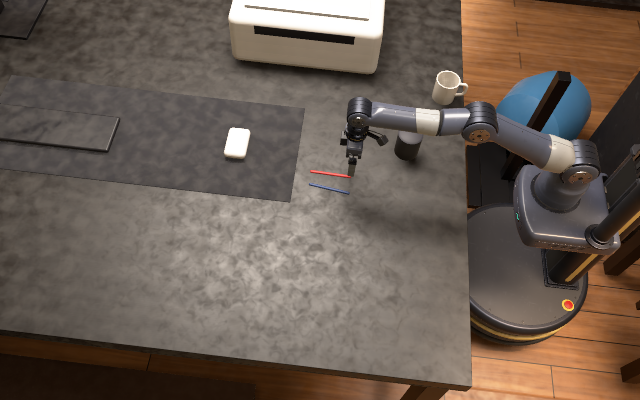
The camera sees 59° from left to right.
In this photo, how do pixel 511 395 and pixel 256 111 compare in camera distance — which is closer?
pixel 256 111

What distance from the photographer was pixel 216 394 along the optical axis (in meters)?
2.245

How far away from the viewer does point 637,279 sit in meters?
2.594

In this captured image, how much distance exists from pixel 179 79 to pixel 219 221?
2.059 feet

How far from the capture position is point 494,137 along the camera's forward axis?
1.593 meters

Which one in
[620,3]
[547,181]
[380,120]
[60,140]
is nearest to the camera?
[380,120]

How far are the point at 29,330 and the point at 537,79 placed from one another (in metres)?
2.352

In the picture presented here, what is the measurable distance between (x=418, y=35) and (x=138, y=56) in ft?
3.599

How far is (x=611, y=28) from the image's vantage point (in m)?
3.451

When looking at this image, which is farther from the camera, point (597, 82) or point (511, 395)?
point (597, 82)

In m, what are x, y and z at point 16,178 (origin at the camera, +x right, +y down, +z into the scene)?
(-0.991, -0.070, 1.861)

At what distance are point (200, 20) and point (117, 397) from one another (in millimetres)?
1520

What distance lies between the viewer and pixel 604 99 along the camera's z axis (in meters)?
3.151

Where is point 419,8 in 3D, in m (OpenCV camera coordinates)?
(0.414, -0.796, 2.371)

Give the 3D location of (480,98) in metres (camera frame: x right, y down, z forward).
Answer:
(0.877, -0.554, 3.114)

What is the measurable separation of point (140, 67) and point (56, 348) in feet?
3.884

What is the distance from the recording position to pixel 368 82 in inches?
84.49

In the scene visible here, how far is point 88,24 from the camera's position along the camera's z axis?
223.6 cm

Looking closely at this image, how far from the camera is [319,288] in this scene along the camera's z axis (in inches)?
67.40

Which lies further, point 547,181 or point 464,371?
point 547,181

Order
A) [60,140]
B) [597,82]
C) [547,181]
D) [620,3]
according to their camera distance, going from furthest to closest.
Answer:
[620,3] > [597,82] > [60,140] > [547,181]

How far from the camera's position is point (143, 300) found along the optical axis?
166.8 centimetres

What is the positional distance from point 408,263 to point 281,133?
0.637 meters
